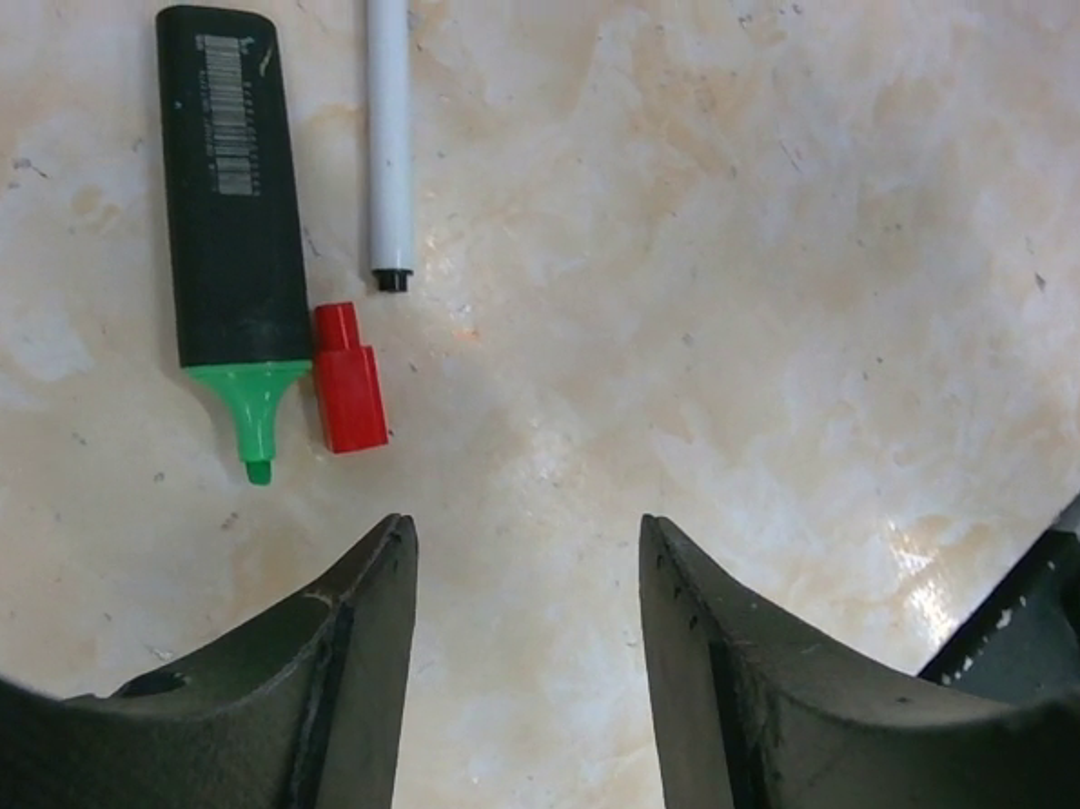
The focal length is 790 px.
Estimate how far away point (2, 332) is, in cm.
15.8
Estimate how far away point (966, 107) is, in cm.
26.4
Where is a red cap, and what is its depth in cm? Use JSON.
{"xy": [353, 412], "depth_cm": 17.8}
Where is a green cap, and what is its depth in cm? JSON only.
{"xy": [251, 385], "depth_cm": 16.5}
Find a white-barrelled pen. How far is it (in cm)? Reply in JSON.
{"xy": [389, 136], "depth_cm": 17.9}
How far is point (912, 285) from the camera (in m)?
0.26
